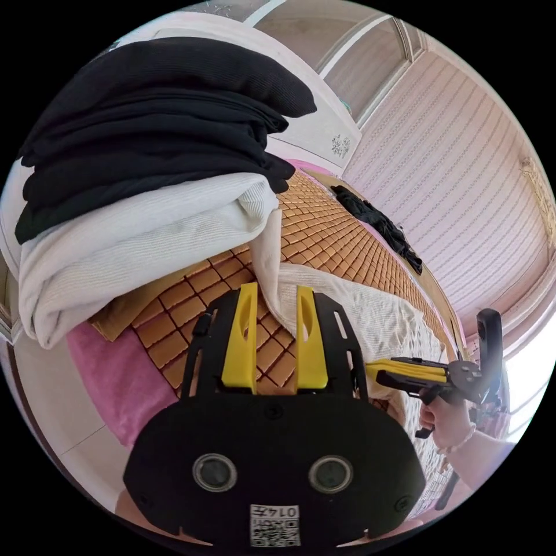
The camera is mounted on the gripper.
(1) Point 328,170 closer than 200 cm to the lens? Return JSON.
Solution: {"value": true}
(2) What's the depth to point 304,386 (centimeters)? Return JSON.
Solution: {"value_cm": 6.0}
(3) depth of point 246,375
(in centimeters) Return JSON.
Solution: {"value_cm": 6.3}
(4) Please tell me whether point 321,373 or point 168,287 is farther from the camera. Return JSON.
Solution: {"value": "point 168,287"}
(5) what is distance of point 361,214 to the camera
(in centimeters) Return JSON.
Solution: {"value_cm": 80.4}
